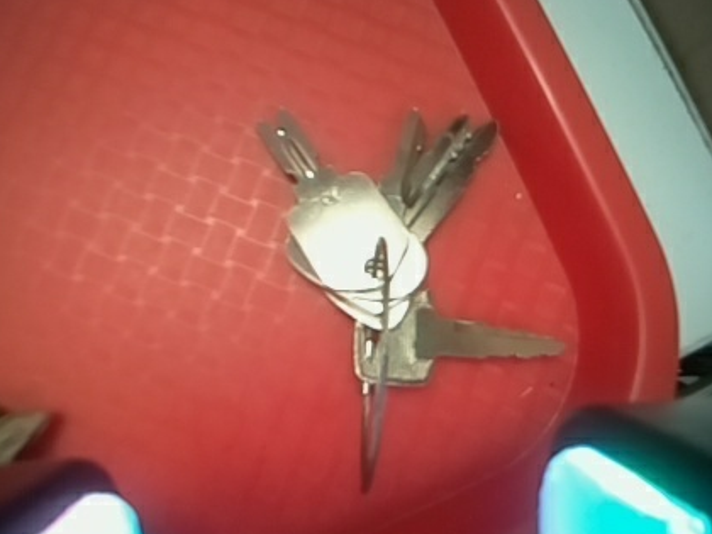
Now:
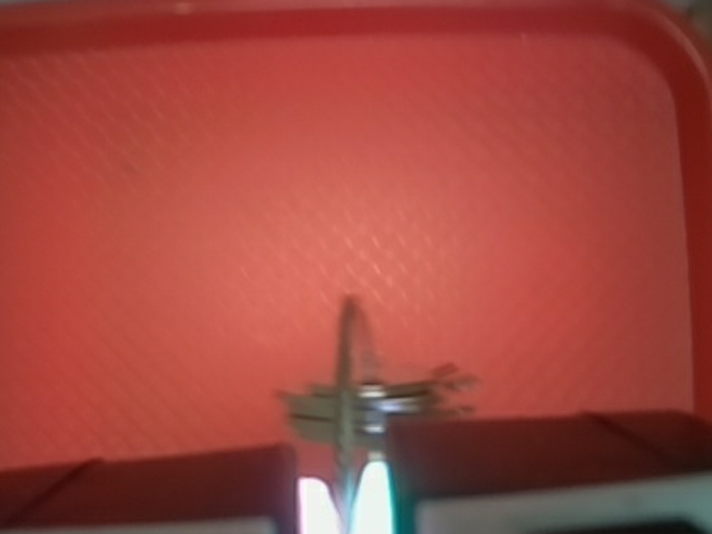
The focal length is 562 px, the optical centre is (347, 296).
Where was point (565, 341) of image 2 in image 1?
[211, 33]
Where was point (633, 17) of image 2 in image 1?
out of view
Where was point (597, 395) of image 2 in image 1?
[298, 95]
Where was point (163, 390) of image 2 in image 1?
out of view
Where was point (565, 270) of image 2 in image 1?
out of view
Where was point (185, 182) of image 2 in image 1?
out of view
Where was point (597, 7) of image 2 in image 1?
out of view
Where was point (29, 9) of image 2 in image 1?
out of view
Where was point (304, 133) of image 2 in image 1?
out of view
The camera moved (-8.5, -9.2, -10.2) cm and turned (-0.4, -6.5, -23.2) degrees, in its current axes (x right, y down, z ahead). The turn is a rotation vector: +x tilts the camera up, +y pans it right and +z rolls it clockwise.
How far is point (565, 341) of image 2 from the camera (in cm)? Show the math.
In image 1: (211, 33)
Lens distortion: small
With the camera's turn undone = (211, 33) rotated by (0.4, 6.5, 23.2) degrees = (389, 11)
Parallax in y = 11 - 341 = -330 px
Pixels from centre = 11 - 296 = -285 px
Depth = (focal length · move down - pixels from centre · move ahead) / parallax = (562 · (-9.2) - (-285) · (-10.2)) / (-330) = (-5170.4 - 2907) / (-330) = -8077.4 / (-330) = 24.5 cm
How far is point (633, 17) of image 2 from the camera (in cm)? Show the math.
In image 1: out of view, so can't triangulate
Depth by eye ≈ 24.4 cm
